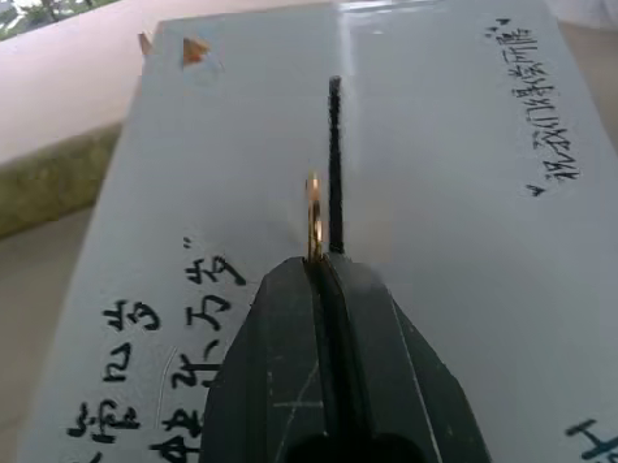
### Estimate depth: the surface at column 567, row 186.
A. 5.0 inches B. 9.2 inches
A.

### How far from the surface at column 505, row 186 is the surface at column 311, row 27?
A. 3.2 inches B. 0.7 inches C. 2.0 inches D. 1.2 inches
A.

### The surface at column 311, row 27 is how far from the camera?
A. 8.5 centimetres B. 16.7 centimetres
B.

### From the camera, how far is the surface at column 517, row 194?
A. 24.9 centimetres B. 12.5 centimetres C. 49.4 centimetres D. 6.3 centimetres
B.

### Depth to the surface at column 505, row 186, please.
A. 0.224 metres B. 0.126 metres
B.

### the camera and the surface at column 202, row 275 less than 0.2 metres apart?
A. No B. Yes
B.

